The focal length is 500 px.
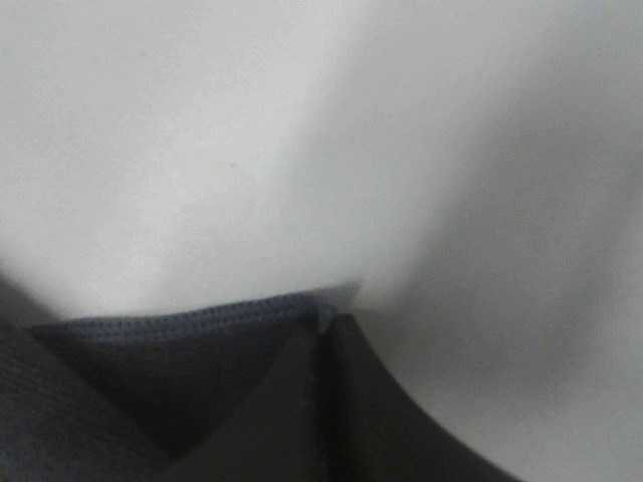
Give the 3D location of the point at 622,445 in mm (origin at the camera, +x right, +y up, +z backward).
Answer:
(73, -54, -123)

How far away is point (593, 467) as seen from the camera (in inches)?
4.88

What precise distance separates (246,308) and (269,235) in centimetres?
1.8

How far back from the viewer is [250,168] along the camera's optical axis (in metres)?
0.117

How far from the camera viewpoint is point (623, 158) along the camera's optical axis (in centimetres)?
11.5

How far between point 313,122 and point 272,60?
0.016 meters

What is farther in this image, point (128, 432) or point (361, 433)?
point (128, 432)

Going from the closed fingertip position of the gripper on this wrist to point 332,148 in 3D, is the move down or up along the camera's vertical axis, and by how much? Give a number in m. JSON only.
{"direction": "up", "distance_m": 0.049}

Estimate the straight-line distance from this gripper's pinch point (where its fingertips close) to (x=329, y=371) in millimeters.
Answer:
17

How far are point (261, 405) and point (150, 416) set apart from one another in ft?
0.185

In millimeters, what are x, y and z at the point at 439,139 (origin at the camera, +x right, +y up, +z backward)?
(27, 19, -115)

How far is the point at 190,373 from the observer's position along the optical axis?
12.0 cm

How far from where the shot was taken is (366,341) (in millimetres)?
102

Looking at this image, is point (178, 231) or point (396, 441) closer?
point (396, 441)

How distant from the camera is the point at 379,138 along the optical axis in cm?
11.5

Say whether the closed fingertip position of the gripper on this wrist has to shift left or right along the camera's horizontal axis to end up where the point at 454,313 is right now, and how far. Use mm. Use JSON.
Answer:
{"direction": "right", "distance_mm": 31}

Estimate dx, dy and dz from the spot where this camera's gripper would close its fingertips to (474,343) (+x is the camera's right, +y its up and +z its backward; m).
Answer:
(0.036, 0.003, 0.000)

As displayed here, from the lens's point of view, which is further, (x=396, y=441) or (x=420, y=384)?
(x=420, y=384)

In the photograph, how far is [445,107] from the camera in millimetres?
114

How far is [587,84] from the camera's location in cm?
11.3

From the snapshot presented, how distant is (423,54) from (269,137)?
3.9 cm

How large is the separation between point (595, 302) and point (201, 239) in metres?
0.094

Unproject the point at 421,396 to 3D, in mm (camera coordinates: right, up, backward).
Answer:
(24, -42, -123)

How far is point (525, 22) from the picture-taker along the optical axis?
0.111m

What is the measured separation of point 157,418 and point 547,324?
96 millimetres
